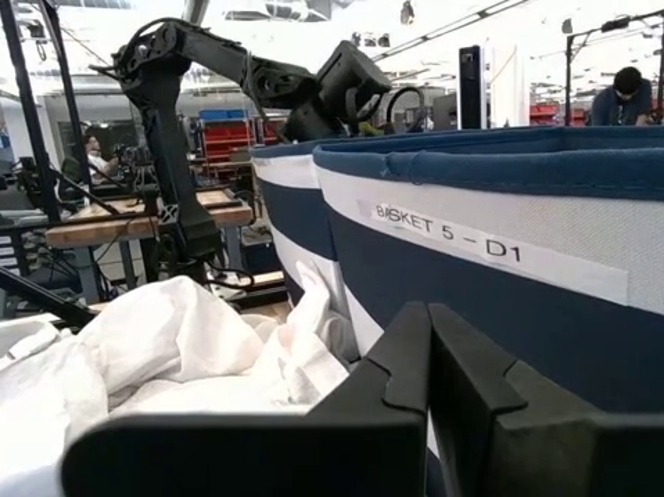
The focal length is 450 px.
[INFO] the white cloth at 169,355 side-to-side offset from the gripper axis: 20.5 cm to the left
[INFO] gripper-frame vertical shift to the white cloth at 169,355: 18.1 cm down
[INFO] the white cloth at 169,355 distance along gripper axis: 25.2 cm
